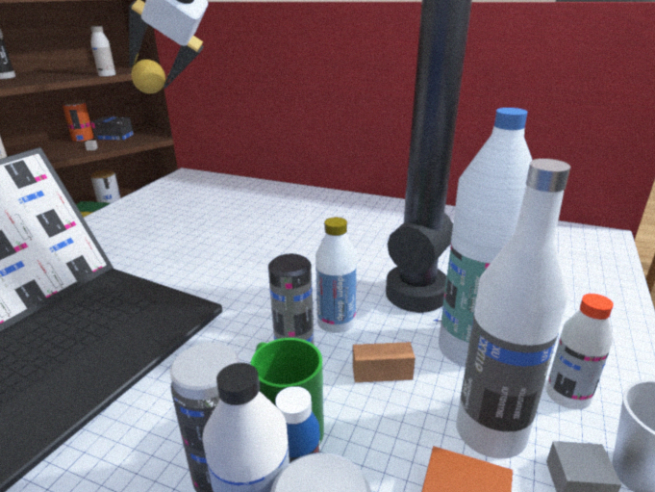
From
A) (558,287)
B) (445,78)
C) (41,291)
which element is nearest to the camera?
(558,287)

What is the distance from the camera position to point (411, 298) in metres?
0.705

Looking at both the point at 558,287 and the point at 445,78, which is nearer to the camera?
the point at 558,287

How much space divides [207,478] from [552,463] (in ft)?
1.092

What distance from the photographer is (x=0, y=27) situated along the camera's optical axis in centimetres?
144.1

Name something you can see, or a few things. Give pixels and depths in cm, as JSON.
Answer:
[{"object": "can", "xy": [291, 297], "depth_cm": 58.0}, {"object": "ball", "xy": [148, 76], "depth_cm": 85.4}, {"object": "laptop", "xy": [37, 323], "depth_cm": 68.8}, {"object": "bottle", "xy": [244, 455], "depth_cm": 34.6}]

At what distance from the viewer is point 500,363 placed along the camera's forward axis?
441 mm

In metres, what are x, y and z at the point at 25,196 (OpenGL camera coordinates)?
(-0.458, 0.074, -0.740)

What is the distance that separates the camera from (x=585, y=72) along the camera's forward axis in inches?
33.77

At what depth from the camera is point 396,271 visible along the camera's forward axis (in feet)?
2.475

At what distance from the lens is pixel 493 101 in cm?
93.5

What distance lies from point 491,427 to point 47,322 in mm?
604

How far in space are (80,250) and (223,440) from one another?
0.560 meters

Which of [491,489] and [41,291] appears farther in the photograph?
[41,291]

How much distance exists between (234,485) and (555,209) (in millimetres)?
328

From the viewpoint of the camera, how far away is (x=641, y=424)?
0.424 m

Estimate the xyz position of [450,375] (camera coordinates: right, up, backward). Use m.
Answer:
(0.154, -0.161, -0.603)

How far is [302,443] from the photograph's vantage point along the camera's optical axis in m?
0.415
